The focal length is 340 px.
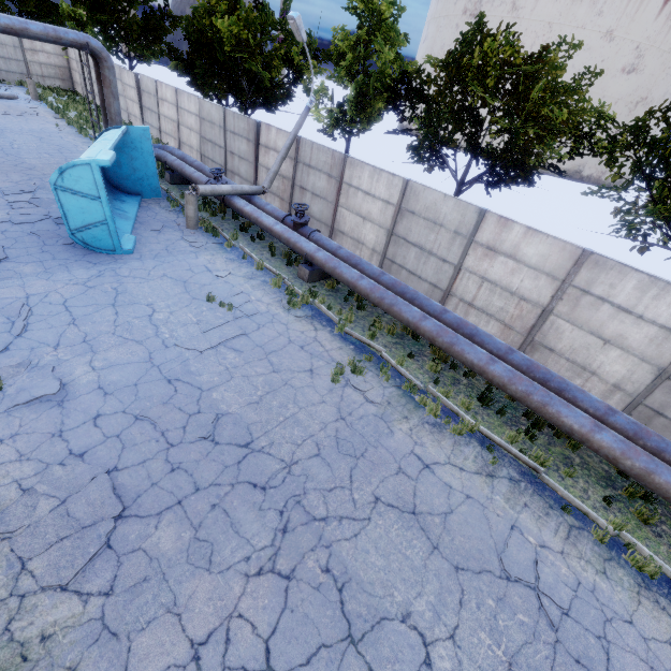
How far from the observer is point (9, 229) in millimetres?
11036

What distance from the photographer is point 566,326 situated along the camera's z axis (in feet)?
31.2

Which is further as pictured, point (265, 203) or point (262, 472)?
point (265, 203)

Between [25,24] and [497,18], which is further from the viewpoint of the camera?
[497,18]

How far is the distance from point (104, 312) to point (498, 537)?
33.1 ft

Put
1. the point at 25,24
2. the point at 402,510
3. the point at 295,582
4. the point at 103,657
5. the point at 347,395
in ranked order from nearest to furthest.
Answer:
1. the point at 103,657
2. the point at 295,582
3. the point at 402,510
4. the point at 347,395
5. the point at 25,24

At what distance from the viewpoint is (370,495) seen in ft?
20.5

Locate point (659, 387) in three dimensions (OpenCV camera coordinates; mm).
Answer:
(7880, 1258, 8408)

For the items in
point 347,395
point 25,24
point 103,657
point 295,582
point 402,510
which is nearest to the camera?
point 103,657

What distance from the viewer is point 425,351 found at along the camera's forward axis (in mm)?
10293

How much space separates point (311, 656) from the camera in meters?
4.33

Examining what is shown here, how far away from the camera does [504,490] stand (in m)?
6.93

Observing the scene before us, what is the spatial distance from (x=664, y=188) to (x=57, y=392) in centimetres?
1528

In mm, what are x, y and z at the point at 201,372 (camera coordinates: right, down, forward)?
(-3061, 836, 7803)

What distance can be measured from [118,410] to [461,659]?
22.4 ft

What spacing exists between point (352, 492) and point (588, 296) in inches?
308

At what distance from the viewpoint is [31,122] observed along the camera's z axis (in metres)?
21.8

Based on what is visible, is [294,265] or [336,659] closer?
[336,659]

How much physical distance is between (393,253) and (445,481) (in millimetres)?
8472

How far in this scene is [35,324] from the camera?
793cm

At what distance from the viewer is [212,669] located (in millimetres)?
4057

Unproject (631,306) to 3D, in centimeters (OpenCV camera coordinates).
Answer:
(719, -70, 840)

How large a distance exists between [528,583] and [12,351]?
35.2 feet
